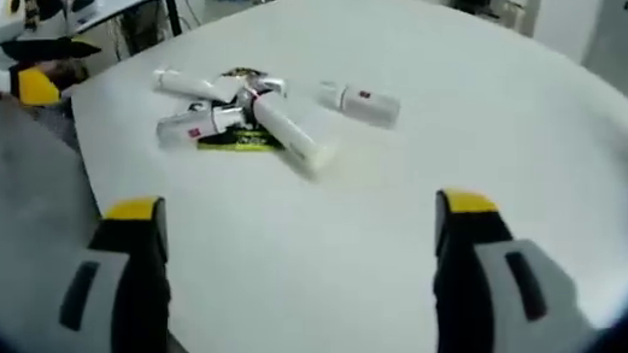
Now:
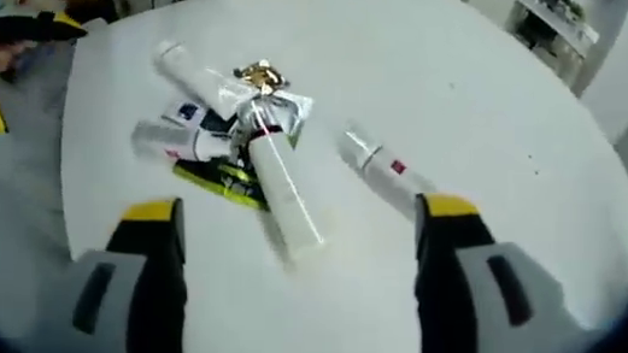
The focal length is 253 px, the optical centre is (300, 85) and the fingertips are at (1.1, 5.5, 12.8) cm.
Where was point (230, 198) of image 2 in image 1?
[248, 150]
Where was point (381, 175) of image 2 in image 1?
[354, 104]
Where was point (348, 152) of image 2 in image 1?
[326, 99]
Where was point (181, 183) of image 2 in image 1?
[205, 153]
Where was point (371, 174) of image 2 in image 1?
[348, 106]
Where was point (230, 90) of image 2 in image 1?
[225, 84]
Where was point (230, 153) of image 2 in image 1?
[241, 119]
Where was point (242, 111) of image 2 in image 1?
[240, 93]
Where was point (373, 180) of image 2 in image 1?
[350, 111]
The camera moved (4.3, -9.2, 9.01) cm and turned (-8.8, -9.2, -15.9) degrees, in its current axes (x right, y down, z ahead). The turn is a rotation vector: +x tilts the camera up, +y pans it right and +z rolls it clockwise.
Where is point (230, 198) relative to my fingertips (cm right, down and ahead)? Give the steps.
In image 1: (248, 150)
Lens distortion: too large to triangulate
Depth: about 22.6 cm
Right of the camera: about -6.9 cm
Down from the camera: about 11.2 cm
From the fingertips = (right, down, depth) - fingertips = (-6.9, 11.2, 22.6) - (1.1, 5.5, 12.8) = (-8.0, 5.7, 9.8) cm
Between the fingers? no
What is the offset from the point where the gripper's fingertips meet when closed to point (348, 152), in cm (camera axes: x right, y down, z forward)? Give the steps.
In image 1: (326, 99)
Lens distortion: small
With the camera's turn undone = (326, 99) rotated by (8.8, 9.2, 15.9) degrees = (368, 73)
Parallax in y = 73 - 152 = -79 px
Pixels from centre = 73 - 85 = -12 px
Depth = (focal length * move down - pixels from centre * move ahead) / parallax = (253 * (-9.2) - (-12) * 9.01) / (-79) = (-2327.6 - (-108.12)) / (-79) = -2219.48 / (-79) = 28.1 cm
Right of the camera: about 5.6 cm
Down from the camera: about 7.8 cm
From the fingertips = (right, down, depth) - fingertips = (5.6, 7.8, 28.1) - (1.1, 5.5, 12.8) = (4.5, 2.3, 15.3) cm
Between the fingers? no
